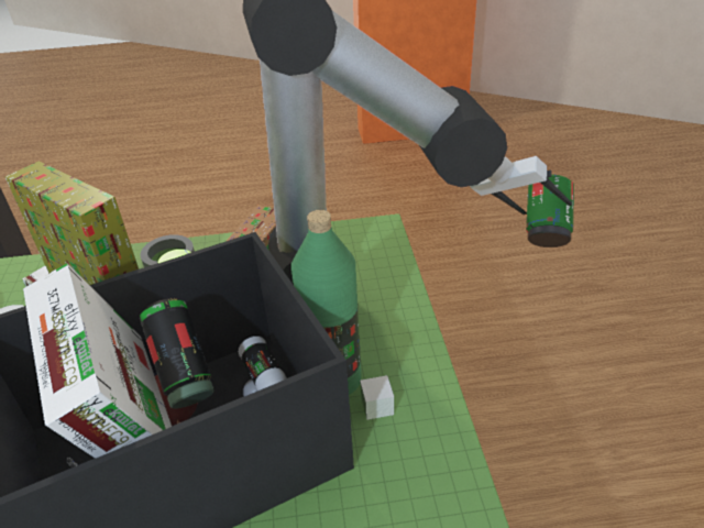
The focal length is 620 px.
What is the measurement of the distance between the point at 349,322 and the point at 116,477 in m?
0.359

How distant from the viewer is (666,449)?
5.994 ft

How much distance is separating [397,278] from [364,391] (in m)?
0.314

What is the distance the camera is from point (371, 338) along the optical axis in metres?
1.054

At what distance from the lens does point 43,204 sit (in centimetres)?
89.0

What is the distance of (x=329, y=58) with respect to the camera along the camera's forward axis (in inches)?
32.05

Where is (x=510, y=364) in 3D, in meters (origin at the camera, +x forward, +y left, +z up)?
(2.110, -0.542, -0.343)

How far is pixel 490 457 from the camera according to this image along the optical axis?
1.833m

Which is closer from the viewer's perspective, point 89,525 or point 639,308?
point 89,525

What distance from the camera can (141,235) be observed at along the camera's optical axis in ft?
9.201

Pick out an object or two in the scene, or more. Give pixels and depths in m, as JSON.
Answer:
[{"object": "box", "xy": [90, 366], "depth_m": 0.641}, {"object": "bottle", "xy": [260, 362], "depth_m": 0.910}, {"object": "block", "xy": [377, 397], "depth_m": 0.902}]

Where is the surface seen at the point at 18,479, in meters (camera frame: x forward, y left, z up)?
(0.754, 0.407, -0.262)

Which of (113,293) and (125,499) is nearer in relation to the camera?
(125,499)

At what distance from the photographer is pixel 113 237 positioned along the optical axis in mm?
889

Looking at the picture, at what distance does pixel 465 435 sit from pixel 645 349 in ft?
4.941

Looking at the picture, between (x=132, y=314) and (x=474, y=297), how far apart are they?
1.682 metres

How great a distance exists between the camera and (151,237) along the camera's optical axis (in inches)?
110.02

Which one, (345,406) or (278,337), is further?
(278,337)
